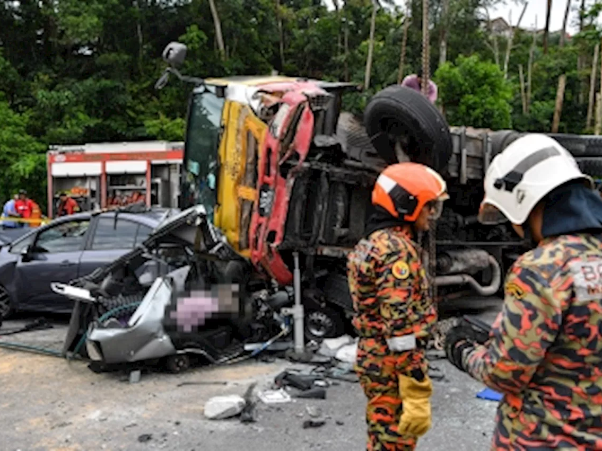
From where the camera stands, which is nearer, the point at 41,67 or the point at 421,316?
the point at 421,316

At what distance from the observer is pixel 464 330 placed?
2337 millimetres

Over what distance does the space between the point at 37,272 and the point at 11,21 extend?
2522cm

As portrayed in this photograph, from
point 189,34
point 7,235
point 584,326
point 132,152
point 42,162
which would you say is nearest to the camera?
point 584,326

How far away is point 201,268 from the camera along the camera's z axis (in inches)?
249

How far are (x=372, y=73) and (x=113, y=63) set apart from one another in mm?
11341

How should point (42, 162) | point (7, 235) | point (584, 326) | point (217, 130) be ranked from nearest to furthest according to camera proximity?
point (584, 326) → point (217, 130) → point (7, 235) → point (42, 162)

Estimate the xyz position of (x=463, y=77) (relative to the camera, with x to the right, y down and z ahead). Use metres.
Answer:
(5.46, -5.00, 23.06)

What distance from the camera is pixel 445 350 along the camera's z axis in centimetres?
242

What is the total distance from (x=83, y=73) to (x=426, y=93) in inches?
1012

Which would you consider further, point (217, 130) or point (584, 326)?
point (217, 130)

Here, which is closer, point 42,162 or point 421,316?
point 421,316

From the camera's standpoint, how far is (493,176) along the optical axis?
6.77 feet

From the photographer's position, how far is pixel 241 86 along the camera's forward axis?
6.95m

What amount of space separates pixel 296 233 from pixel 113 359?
205 cm

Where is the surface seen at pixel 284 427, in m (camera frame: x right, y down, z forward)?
(-0.12, 1.43, 4.82)

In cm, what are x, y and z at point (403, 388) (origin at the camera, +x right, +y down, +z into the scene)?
(43, 69, 290)

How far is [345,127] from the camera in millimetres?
6949

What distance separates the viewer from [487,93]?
2305cm

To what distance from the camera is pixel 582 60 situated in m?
33.0

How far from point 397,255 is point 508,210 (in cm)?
99

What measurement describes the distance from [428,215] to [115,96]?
25928 mm

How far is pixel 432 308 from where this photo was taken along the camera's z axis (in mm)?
3165
